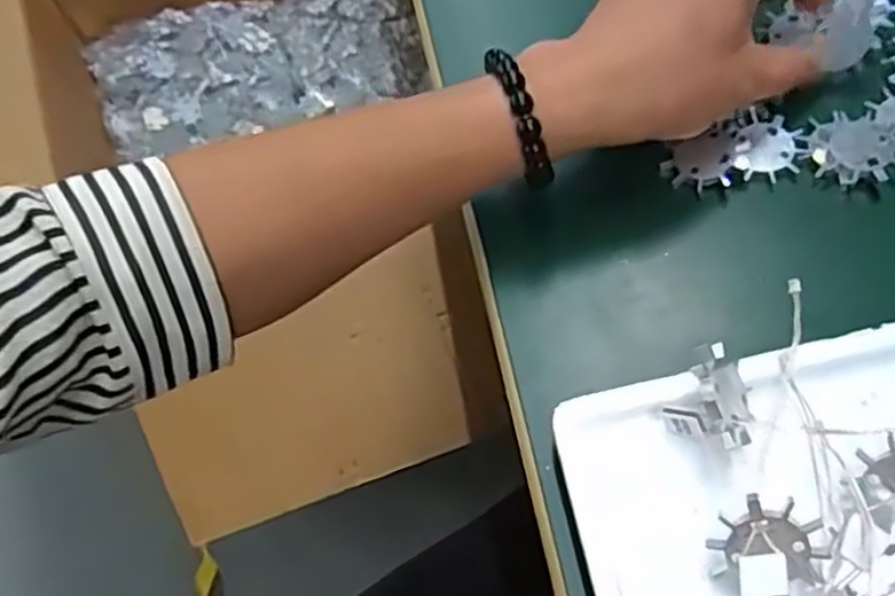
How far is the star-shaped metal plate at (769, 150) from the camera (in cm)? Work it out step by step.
Endpoints: (734, 152), (806, 152)
Physical size ≈ 3.5 cm
Size in pixels = 806 - 734 = 72 px
Focal length ≈ 780 px
Distance from the camera = focal length * physical size / size in pixels = 780 * 3.5 / 72 = 37.9 cm
